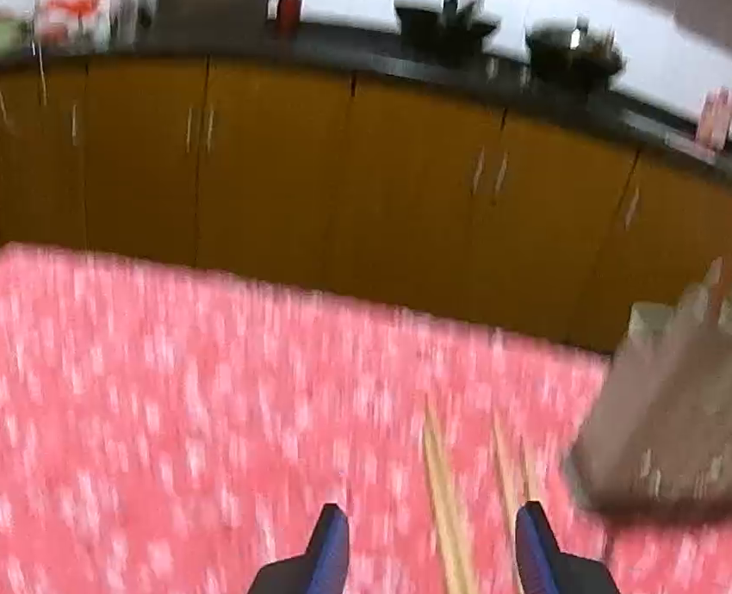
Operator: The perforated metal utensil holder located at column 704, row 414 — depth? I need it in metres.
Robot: That's 0.22 metres.
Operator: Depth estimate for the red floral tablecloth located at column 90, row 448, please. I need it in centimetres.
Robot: It's 25 centimetres away.
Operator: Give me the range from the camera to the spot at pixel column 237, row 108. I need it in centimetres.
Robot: 128 centimetres or so.
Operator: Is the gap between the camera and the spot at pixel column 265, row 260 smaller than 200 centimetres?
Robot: yes
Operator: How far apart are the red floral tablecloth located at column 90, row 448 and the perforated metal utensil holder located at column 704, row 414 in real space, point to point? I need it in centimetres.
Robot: They're about 32 centimetres apart.
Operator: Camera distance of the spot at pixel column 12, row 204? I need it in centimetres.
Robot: Around 142 centimetres.
